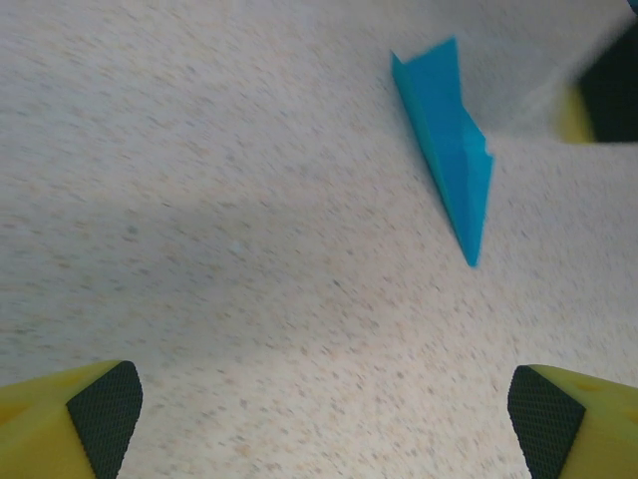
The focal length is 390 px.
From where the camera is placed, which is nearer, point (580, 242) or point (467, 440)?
point (467, 440)

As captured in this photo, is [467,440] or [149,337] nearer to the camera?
[149,337]

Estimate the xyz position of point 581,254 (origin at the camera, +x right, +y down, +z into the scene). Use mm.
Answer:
(245, 15, 358)

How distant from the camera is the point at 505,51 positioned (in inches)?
17.81

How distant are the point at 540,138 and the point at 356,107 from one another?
8.42 inches

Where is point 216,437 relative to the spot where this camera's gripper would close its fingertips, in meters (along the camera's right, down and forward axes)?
(-0.057, 0.075, 0.119)

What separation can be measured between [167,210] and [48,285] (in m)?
0.079

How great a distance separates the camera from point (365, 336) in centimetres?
26.2

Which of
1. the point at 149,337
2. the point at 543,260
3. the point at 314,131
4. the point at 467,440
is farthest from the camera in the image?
the point at 543,260

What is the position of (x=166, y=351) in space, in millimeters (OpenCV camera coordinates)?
(-87, 64, 221)

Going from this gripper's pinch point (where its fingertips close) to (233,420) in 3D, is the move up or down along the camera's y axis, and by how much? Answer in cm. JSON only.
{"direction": "down", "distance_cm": 6.8}

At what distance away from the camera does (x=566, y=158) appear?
0.409 metres

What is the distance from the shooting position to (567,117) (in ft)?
0.663

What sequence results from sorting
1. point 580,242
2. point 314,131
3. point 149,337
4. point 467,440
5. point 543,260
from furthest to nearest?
point 580,242
point 543,260
point 314,131
point 467,440
point 149,337

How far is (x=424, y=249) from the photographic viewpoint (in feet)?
0.999

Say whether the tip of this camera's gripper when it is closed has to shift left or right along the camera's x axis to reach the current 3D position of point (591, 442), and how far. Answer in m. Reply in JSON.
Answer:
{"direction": "right", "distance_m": 0.045}

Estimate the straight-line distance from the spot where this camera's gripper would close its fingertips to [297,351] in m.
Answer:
0.156

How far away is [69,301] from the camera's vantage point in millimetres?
215

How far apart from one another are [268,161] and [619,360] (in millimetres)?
334

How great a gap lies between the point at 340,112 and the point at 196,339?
21.8 centimetres

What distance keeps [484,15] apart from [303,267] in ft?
1.359

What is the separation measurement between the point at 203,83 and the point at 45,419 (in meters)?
0.283

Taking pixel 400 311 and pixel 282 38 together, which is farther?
pixel 282 38

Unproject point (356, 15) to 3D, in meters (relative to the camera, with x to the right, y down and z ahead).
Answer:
(0.038, -0.226, 0.391)

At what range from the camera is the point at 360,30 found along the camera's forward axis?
38.4cm

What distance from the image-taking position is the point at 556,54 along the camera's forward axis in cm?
48.6

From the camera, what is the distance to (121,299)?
0.734 feet
